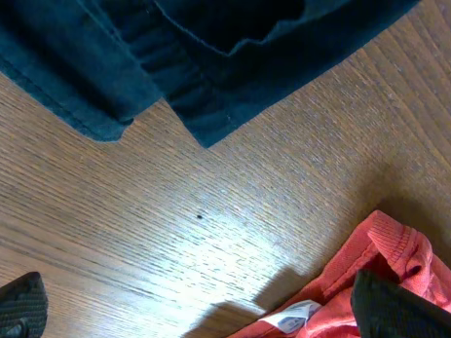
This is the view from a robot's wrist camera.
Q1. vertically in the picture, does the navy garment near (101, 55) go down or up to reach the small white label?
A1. down

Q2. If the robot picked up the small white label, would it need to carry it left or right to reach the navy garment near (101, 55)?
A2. left

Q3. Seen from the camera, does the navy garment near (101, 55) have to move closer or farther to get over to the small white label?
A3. farther

